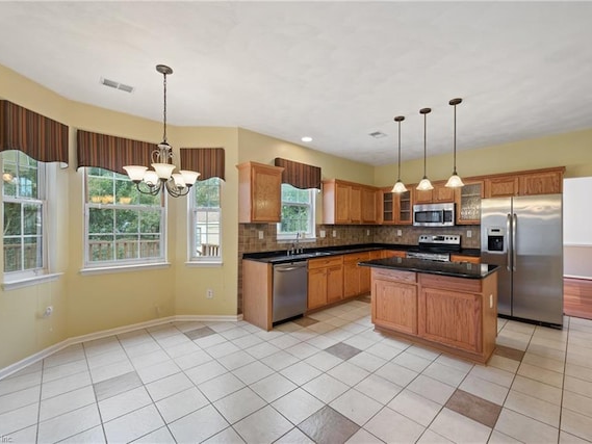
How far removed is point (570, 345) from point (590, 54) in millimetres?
3091

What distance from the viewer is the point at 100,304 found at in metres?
3.48

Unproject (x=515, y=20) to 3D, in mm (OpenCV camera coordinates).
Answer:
(1525, -1399, 1806)

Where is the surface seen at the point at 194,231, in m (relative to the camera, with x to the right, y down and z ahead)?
(-1.48, 0.14, 4.05)

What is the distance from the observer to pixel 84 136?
3325 millimetres

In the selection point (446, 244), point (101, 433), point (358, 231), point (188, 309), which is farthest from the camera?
point (358, 231)

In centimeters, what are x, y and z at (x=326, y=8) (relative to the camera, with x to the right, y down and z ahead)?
(20, -140, 178)

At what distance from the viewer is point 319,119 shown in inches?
145

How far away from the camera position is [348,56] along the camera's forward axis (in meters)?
2.30

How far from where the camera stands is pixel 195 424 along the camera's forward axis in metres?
1.98

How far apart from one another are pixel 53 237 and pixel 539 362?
17.6ft

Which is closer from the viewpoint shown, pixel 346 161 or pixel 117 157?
pixel 117 157

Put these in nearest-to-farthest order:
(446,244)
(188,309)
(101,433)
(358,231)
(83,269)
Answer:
1. (101,433)
2. (83,269)
3. (188,309)
4. (446,244)
5. (358,231)

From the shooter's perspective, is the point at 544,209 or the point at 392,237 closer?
the point at 544,209

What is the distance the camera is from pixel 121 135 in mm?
3590

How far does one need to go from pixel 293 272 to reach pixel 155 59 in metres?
2.92

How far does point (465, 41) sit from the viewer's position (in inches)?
80.0

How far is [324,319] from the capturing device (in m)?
4.10

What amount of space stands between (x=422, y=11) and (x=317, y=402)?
2954 mm

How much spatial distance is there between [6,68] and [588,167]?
709 centimetres

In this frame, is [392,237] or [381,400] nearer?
[381,400]

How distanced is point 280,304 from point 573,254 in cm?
764

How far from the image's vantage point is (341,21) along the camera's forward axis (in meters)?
1.89
